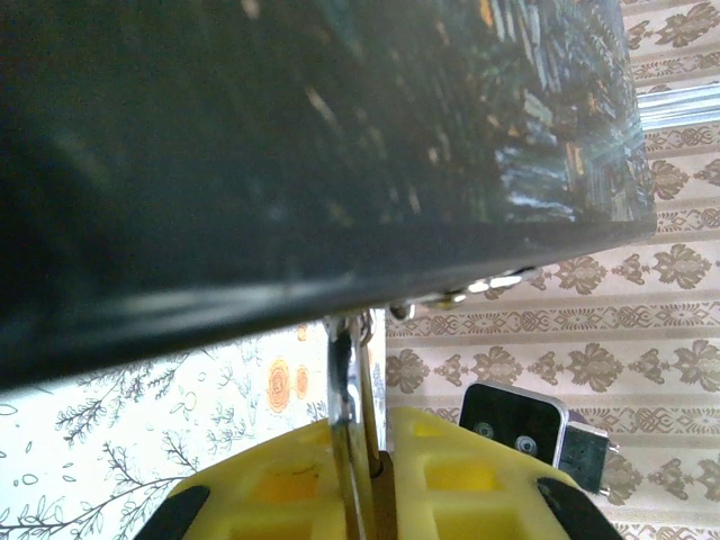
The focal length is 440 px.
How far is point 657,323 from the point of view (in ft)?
2.009

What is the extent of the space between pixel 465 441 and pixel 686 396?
665 millimetres

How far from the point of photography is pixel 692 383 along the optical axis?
0.580 meters

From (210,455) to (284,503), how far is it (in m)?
0.184

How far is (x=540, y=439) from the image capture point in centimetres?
17.9

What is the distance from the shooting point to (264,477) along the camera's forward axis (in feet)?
0.228

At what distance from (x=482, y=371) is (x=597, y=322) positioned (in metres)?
0.182

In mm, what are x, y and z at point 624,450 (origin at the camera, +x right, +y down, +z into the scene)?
(346, 239, 575)

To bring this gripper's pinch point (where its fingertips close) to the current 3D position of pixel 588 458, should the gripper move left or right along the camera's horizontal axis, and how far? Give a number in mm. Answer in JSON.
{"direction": "right", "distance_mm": 91}

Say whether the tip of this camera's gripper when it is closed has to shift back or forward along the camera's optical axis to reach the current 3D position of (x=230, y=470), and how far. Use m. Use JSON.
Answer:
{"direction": "back", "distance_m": 0.026}

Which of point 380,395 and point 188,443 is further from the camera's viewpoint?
point 380,395

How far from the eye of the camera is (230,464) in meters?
0.070

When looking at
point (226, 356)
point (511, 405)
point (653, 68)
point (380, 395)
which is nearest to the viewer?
point (511, 405)

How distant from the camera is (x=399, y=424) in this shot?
0.082m

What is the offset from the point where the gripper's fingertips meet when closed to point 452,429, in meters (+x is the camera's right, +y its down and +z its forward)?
(0.014, -0.006, -0.015)

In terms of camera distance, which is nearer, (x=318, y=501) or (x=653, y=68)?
(x=318, y=501)

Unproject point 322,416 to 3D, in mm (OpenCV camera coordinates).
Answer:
(-36, 126, 377)

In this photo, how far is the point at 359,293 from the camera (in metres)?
0.043

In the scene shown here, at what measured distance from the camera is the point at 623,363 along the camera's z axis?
608 millimetres

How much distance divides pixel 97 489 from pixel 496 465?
0.502ft

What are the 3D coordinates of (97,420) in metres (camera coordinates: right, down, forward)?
(-0.096, 0.054, 0.157)

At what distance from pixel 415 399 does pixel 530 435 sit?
498 mm

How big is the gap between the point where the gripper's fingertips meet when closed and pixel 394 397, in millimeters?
600

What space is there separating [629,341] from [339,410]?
67.3 centimetres

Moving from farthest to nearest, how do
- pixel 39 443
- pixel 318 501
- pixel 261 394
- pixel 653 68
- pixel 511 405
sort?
pixel 653 68 → pixel 261 394 → pixel 511 405 → pixel 39 443 → pixel 318 501

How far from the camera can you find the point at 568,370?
2.043ft

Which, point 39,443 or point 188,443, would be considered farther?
point 188,443
